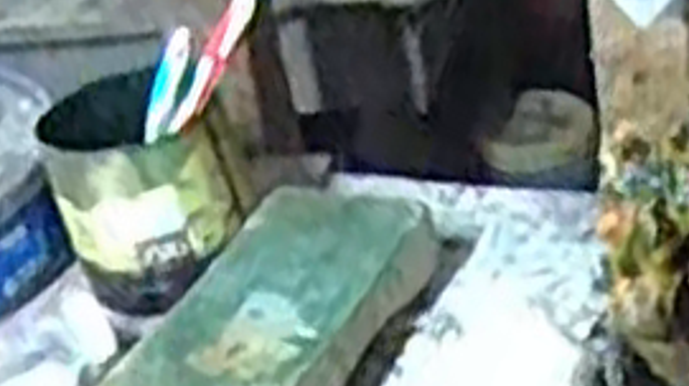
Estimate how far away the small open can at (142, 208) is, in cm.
82.7
